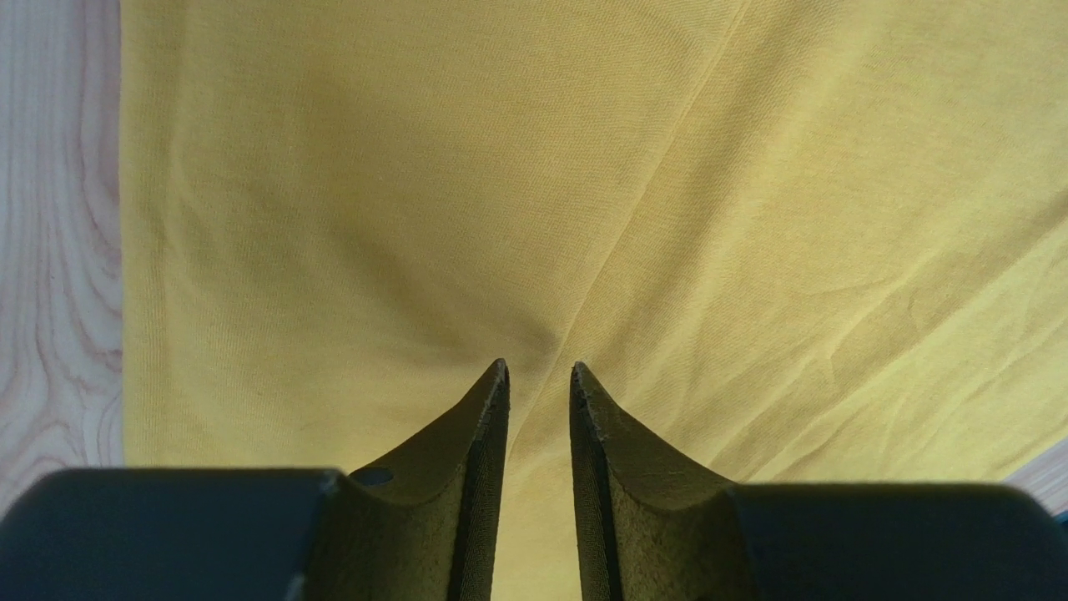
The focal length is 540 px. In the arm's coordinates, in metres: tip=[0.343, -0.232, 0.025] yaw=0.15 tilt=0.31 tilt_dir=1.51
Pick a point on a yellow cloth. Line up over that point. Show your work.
Yellow cloth: at (713, 194)
Where the gripper would land: (536, 343)
Error right in the picture ≈ 0.045 m
Error up in the picture ≈ 0.046 m
Picture right, in the arm's axes = (cos(yaw), sin(yaw)) = (cos(0.15), sin(0.15)) = (0.989, 0.149)
Picture up, in the arm's axes = (-sin(yaw), cos(yaw)) = (-0.149, 0.989)
Move = error right × picture right + error up × picture up = 0.045 × (0.989, 0.149) + 0.046 × (-0.149, 0.989) = (0.038, 0.052) m
Target = tip + move = (0.343, -0.232) + (0.038, 0.052) = (0.381, -0.180) m
Length of the move = √(0.038² + 0.052²) = 0.064 m
Lined up before moving (within 0.02 m)? 0.064 ≥ 0.02, so no
